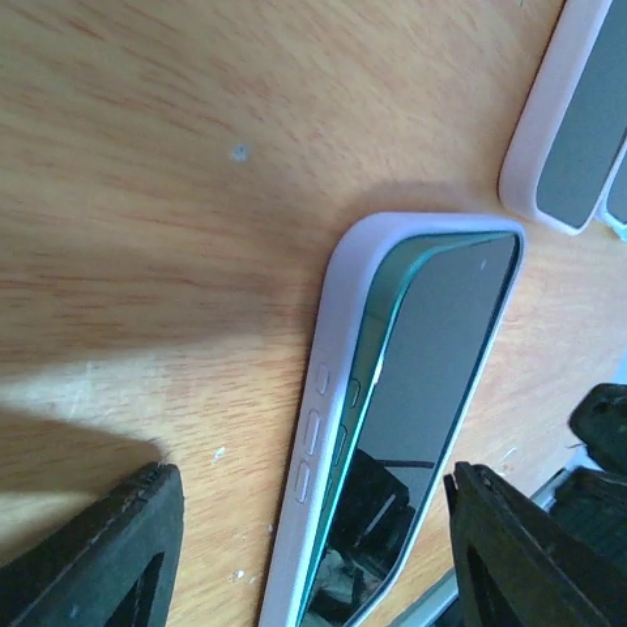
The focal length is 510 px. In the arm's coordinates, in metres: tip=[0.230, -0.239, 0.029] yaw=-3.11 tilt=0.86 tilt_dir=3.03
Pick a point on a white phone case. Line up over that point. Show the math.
White phone case: pixel (358, 255)
Where the gripper would land: (237, 432)
Gap right in the image: about 0.028 m
Gap up in the image: about 0.034 m
Image right, in the arm's axes = (cos(yaw), sin(yaw)) = (cos(-3.11), sin(-3.11)) = (-1.000, -0.032)
Image up, in the arm's axes = (-sin(yaw), cos(yaw)) = (0.032, -1.000)
Move = gap right * image right + gap up * image up = 0.028 * (-1.000, -0.032) + 0.034 * (0.032, -1.000) = (-0.027, -0.035) m
Goal = tip + move = (0.230, -0.239) + (-0.027, -0.035) = (0.203, -0.274) m
Distance to move = sqrt((-0.027)^2 + (-0.035)^2) = 0.044 m
Lined up to begin with (within 0.02 m)? 0.044 >= 0.02, so no
